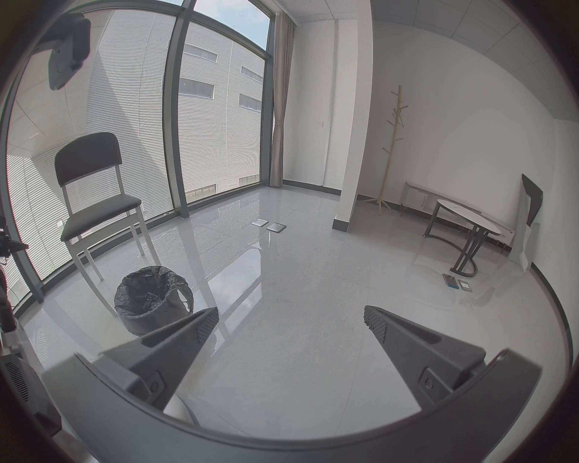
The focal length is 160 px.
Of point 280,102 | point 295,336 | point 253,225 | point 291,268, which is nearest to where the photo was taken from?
point 295,336

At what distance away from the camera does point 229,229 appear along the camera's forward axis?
1178 mm

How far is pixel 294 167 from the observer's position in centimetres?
256.3

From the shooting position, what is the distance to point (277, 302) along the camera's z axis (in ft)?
2.224

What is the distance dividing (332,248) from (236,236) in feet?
2.338

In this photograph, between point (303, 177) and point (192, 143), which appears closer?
point (192, 143)

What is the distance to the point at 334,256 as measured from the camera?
1.035 meters

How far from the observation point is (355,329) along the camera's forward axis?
583mm

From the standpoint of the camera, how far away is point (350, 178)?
3.733ft

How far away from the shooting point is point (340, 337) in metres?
0.550

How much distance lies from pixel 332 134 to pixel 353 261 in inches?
79.29

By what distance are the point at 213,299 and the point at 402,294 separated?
103.8 cm

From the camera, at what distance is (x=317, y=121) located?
2.077m

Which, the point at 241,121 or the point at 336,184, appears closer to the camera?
the point at 241,121

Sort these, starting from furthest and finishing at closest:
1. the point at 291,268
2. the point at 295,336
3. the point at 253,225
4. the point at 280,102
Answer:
the point at 280,102, the point at 253,225, the point at 291,268, the point at 295,336

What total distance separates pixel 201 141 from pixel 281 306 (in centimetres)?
171.7

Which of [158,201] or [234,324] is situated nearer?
[234,324]

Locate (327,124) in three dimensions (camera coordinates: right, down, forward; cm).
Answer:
(58.5, -164.4, 204.2)

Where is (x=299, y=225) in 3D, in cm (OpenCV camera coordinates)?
(8.9, -6.3, 138.1)

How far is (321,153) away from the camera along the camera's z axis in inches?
89.75

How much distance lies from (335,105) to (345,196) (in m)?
1.735

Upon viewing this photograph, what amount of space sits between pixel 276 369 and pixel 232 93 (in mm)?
2392

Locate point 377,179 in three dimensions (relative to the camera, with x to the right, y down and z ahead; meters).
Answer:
(1.294, -0.778, 2.039)
